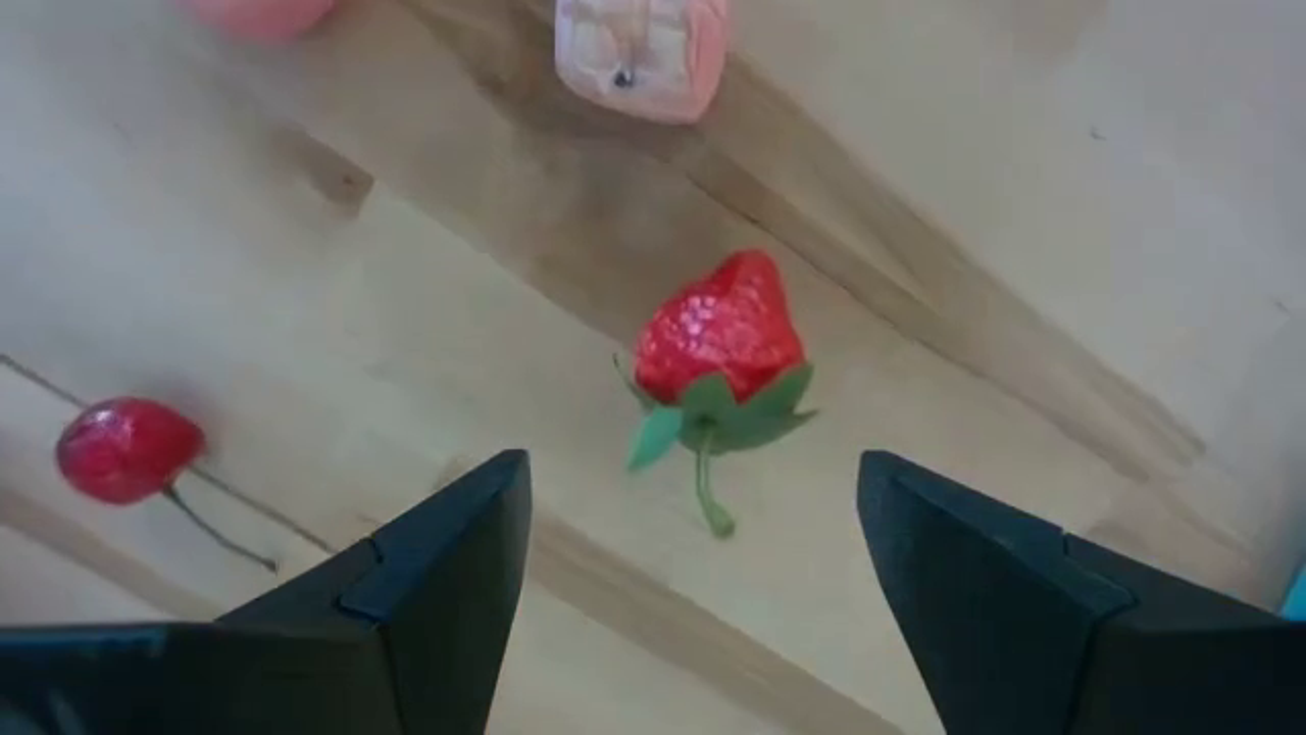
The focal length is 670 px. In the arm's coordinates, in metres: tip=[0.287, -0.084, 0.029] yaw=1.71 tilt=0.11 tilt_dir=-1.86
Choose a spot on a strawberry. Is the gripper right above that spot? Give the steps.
Strawberry: at (713, 350)
Where the gripper would land: (715, 449)
Error right in the picture ≈ -0.001 m
Error up in the picture ≈ 0.018 m
Picture right, in the arm's axes = (cos(yaw), sin(yaw)) = (cos(1.71), sin(1.71)) = (-0.139, 0.990)
Picture up, in the arm's axes = (-sin(yaw), cos(yaw)) = (-0.990, -0.139)
Move = error right · picture right + error up · picture up = -0.001 · (-0.139, 0.990) + 0.018 · (-0.990, -0.139) = (-0.018, -0.003) m
Target = tip + move = (0.287, -0.084) + (-0.018, -0.003) = (0.269, -0.087) m
Distance to move = √((-0.018)² + (-0.003)²) = 0.018 m
Lined up (within 0.02 m)? 0.018 < 0.02, so yes
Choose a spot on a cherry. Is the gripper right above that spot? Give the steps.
Cherry: at (125, 450)
Where the gripper would land: (715, 449)
Error right in the picture ≈ -0.121 m
Error up in the picture ≈ -0.008 m
Picture right, in the arm's axes = (cos(yaw), sin(yaw)) = (cos(1.71), sin(1.71)) = (-0.139, 0.990)
Picture up, in the arm's axes = (-sin(yaw), cos(yaw)) = (-0.990, -0.139)
Move = error right · picture right + error up · picture up = -0.121 · (-0.139, 0.990) + (-0.008) · (-0.990, -0.139) = (0.025, -0.119) m
Target = tip + move = (0.287, -0.084) + (0.025, -0.119) = (0.312, -0.203) m
Distance to move = √(0.025² + (-0.119)²) = 0.122 m
Lined up (within 0.02 m)? 0.122 ≥ 0.02, so no
